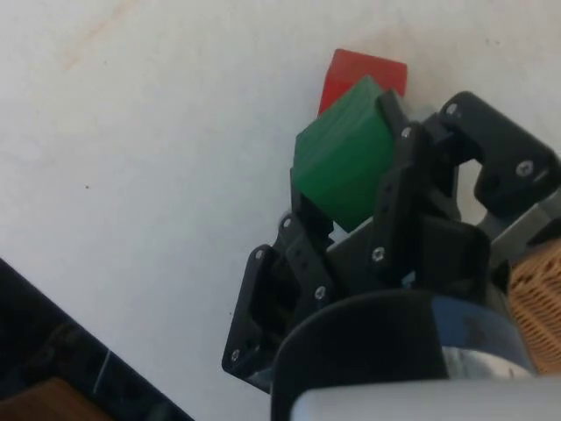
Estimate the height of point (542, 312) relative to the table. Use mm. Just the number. 17
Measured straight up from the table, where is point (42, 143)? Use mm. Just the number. 0
